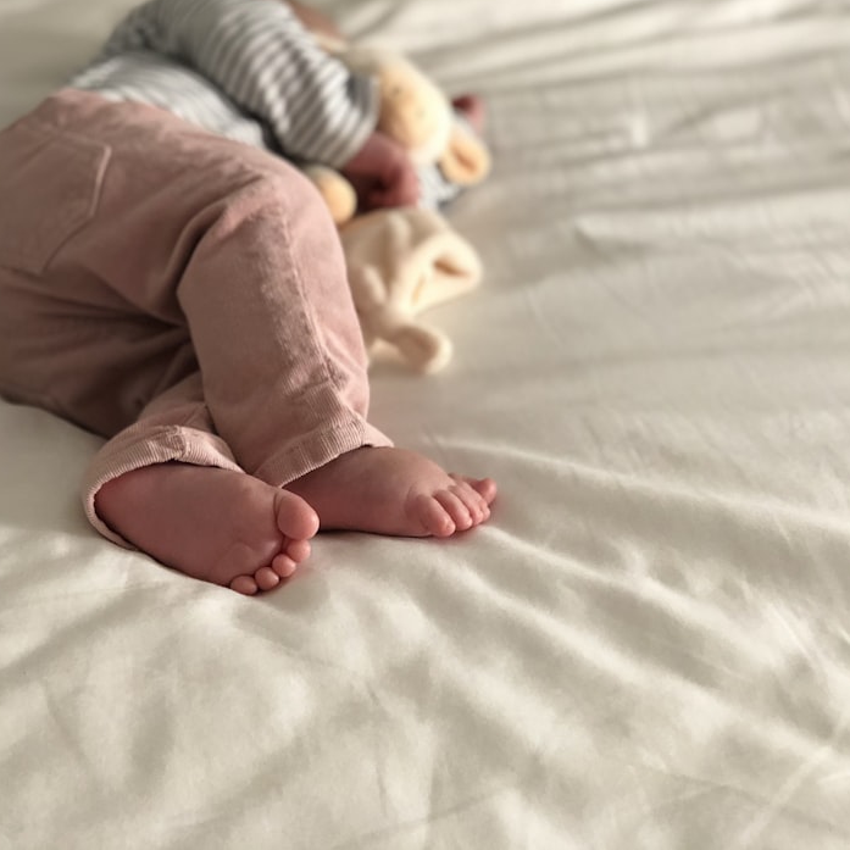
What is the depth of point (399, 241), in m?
1.00
